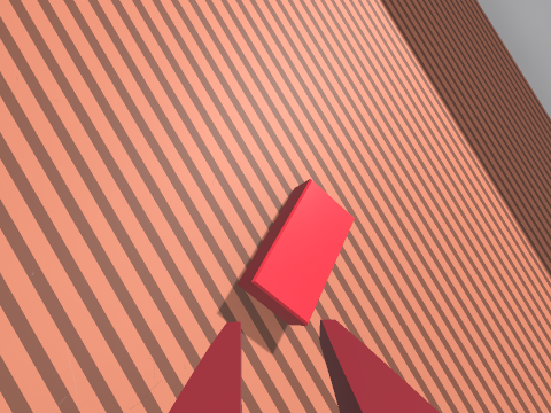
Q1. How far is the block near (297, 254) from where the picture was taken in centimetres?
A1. 18.6 centimeters.

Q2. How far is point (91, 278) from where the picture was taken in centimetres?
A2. 14.6 centimeters.

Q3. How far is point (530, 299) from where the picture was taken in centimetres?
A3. 33.3 centimeters.

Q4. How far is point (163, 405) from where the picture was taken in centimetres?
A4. 14.8 centimeters.

